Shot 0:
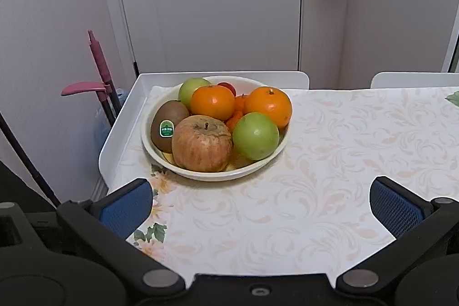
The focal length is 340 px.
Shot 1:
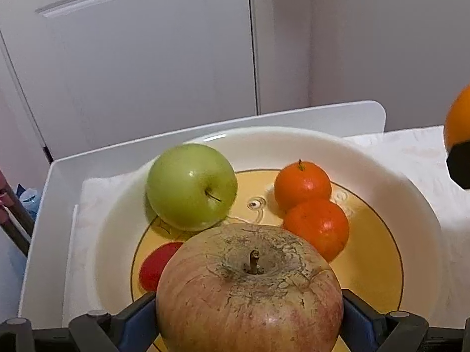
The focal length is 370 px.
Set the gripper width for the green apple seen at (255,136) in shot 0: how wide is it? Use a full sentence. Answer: The real-world width of the green apple seen at (255,136) in shot 0 is close to 5.1 cm.
